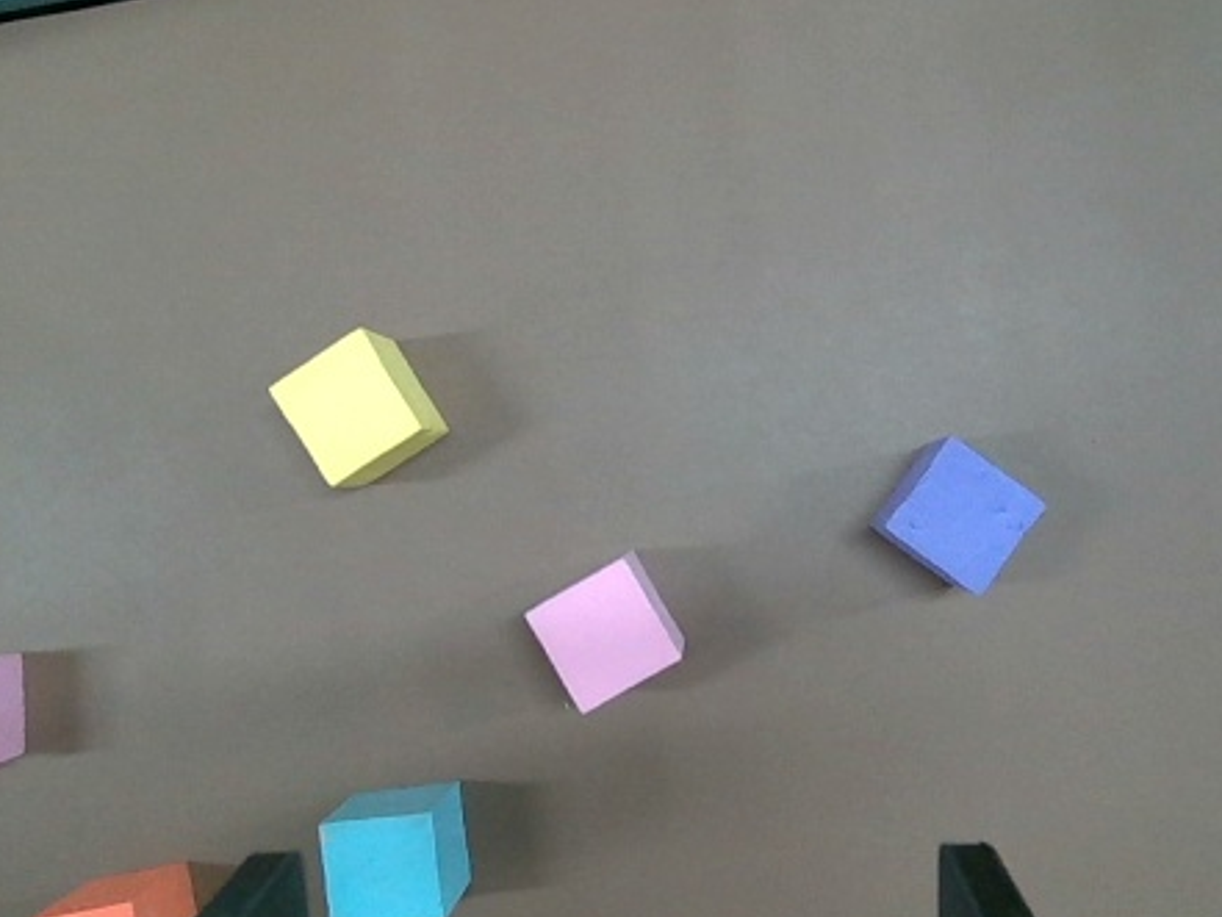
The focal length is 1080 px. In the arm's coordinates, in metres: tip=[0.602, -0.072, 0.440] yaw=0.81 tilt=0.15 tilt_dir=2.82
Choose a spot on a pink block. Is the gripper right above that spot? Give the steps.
Pink block: at (608, 633)
Where the gripper would land: (720, 590)
Error right in the image: about -0.056 m
Error up in the image: about -0.016 m
Image right, in the arm's axes = (cos(yaw), sin(yaw)) = (cos(0.81), sin(0.81)) = (0.689, 0.724)
Image up, in the arm's axes = (-sin(yaw), cos(yaw)) = (-0.724, 0.689)
Move = error right * image right + error up * image up = -0.056 * (0.689, 0.724) + (-0.016) * (-0.724, 0.689) = (-0.027, -0.052) m
Goal = tip + move = (0.602, -0.072) + (-0.027, -0.052) = (0.575, -0.124) m
Distance to move = sqrt((-0.027)^2 + (-0.052)^2) = 0.059 m
Lined up (within 0.02 m)? 0.059 >= 0.02, so no
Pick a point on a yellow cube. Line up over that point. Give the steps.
Yellow cube: at (353, 403)
Where the gripper would land: (720, 590)
Error right in the image: about -0.188 m
Error up in the image: about 0.104 m
Image right, in the arm's axes = (cos(yaw), sin(yaw)) = (cos(0.81), sin(0.81)) = (0.689, 0.724)
Image up, in the arm's axes = (-sin(yaw), cos(yaw)) = (-0.724, 0.689)
Move = error right * image right + error up * image up = -0.188 * (0.689, 0.724) + 0.104 * (-0.724, 0.689) = (-0.205, -0.064) m
Goal = tip + move = (0.602, -0.072) + (-0.205, -0.064) = (0.397, -0.136) m
Distance to move = sqrt((-0.205)^2 + (-0.064)^2) = 0.215 m
Lined up already (within 0.02 m)? 0.215 >= 0.02, so no
